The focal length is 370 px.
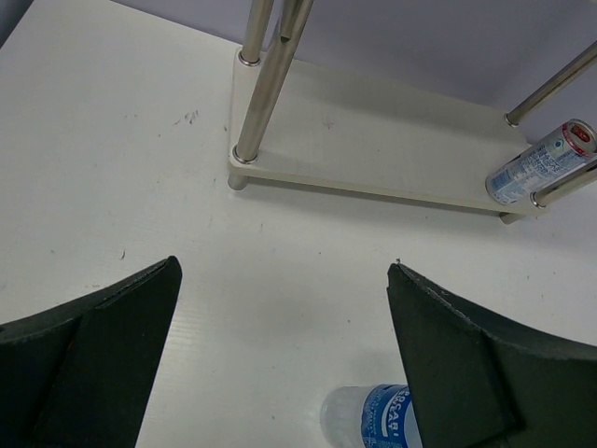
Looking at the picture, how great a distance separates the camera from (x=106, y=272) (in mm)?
394

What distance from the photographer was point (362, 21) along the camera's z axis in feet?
1.734

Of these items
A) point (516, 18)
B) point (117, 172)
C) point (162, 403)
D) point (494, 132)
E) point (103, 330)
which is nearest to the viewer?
point (103, 330)

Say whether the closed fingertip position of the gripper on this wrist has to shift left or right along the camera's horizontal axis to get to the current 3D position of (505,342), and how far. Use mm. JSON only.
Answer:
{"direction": "right", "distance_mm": 47}

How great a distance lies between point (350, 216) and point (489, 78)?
341mm

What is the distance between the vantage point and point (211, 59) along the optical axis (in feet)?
1.834

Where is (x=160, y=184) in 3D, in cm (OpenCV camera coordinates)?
(-16.9, -5.2, 45.3)

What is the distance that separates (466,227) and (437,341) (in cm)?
54.2

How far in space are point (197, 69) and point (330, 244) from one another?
32.7 centimetres

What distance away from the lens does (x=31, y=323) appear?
0.082 meters

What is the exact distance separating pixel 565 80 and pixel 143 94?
24.42 inches

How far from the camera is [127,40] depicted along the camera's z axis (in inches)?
20.64

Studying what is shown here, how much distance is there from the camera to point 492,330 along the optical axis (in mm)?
80

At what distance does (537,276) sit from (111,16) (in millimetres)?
775

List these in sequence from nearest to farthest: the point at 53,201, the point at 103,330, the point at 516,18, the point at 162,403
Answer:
the point at 103,330, the point at 162,403, the point at 53,201, the point at 516,18

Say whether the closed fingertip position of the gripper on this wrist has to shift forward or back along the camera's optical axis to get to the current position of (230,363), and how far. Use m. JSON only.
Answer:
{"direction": "forward", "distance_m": 0.246}

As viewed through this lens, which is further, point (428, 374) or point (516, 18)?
point (516, 18)

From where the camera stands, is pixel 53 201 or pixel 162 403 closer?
pixel 162 403

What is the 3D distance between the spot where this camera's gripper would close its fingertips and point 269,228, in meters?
0.328

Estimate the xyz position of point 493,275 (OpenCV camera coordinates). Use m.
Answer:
(0.305, 0.077, 0.561)

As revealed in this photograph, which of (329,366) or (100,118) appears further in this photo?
(100,118)

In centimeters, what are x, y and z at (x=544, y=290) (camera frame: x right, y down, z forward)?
(39.8, 10.4, 58.2)

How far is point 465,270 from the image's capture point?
21.61 inches

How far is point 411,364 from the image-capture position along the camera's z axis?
4.68 inches

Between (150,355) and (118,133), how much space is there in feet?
1.375

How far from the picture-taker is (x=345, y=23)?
0.535 meters

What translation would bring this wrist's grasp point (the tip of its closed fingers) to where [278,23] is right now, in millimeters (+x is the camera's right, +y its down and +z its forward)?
(-8, -174, 130)
